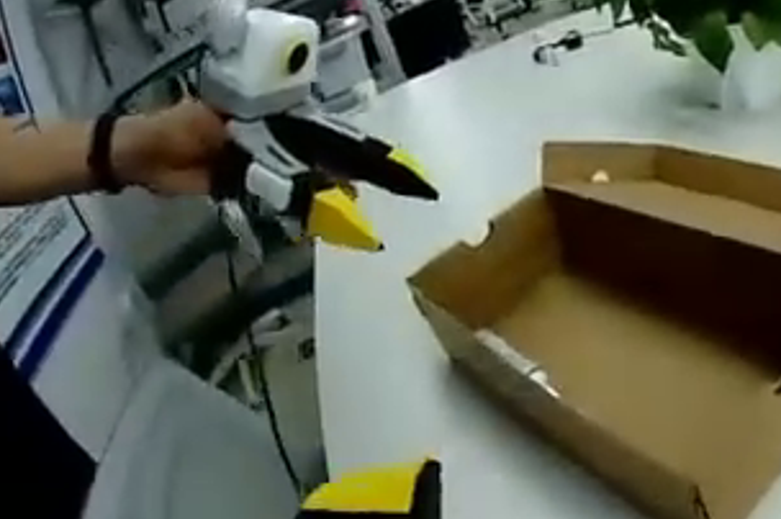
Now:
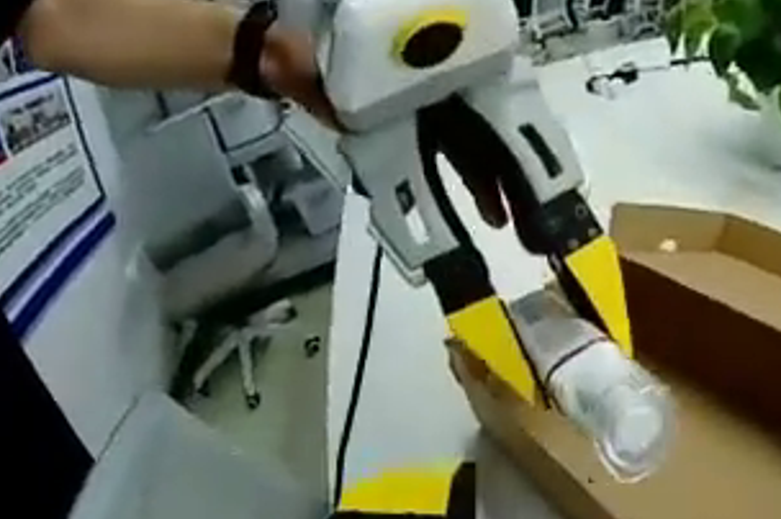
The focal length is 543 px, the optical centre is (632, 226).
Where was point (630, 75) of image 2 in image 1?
[574, 42]
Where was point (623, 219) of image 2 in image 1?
[551, 156]
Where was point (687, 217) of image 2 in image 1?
[617, 150]
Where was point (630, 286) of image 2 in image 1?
[559, 211]
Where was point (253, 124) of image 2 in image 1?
hidden
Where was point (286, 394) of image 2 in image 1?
[287, 391]
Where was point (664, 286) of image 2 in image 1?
[593, 208]
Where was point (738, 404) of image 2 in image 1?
[672, 306]
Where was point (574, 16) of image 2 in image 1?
out of view
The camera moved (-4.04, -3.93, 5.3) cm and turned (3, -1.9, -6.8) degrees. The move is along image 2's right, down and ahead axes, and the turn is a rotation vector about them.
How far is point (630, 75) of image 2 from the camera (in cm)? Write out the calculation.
Match in image 1: (574, 42)
Lens distortion: too large to triangulate
Estimated depth ≈ 131.0 cm
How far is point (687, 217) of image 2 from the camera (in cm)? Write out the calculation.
Match in image 1: (617, 150)
Lens distortion: small
Without the rotation = (617, 150) rotated by (-3, 1.9, 6.8) degrees = (642, 179)
Shift in x = 642 - 687 = -45 px
Pixels from centre = 642 - 632 = 10 px
Depth = (focal length × move right - pixels from centre × move ahead) / shift = (543 × (-4.04) - 10 × 5.3) / (-45) = (-2193.72 - 53) / (-45) = -2246.72 / (-45) = 49.9 cm
